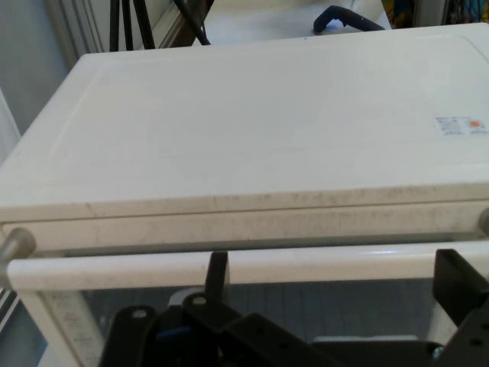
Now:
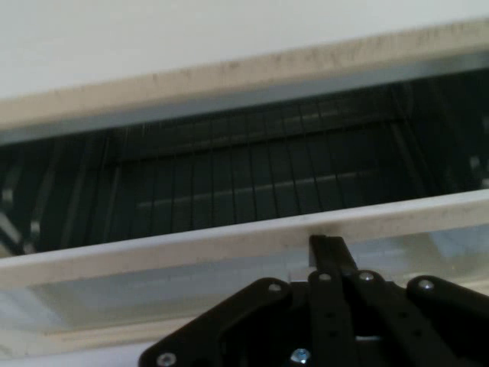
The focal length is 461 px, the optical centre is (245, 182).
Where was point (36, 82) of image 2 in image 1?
[136, 193]
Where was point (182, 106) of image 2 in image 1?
[229, 218]
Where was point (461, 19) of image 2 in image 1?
[414, 186]
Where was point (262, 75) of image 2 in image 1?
[284, 204]
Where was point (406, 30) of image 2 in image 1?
[378, 189]
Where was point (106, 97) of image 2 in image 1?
[180, 208]
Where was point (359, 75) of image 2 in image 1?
[348, 211]
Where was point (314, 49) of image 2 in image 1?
[319, 193]
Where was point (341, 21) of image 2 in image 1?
[338, 176]
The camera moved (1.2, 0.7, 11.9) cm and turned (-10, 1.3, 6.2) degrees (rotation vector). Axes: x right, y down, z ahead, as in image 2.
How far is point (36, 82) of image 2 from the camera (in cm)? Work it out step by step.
Same point in image 1: (136, 193)
Lens distortion: small
With the camera's turn undone = (136, 193) rotated by (10, -1.3, -6.2) degrees = (121, 125)
Disparity in x = 121 - 36 = 85 px
Pixels from centre = 121 - 245 = -124 px
Depth = (focal length * move right - pixels from centre * move ahead) / disparity = (461 * 1.2 - (-124) * 11.9) / 85 = (553.2 - (-1475.6)) / 85 = 2028.8 / 85 = 23.9 cm
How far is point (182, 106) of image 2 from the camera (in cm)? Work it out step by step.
Same point in image 1: (229, 218)
Lens distortion: small
With the camera's turn undone = (229, 218) rotated by (10, -1.3, -6.2) degrees = (218, 140)
Disparity in x = 218 - 182 = 36 px
Pixels from centre = 218 - 245 = -27 px
Depth = (focal length * move right - pixels from centre * move ahead) / disparity = (461 * 1.2 - (-27) * 11.9) / 36 = (553.2 - (-321.3)) / 36 = 874.5 / 36 = 24.3 cm
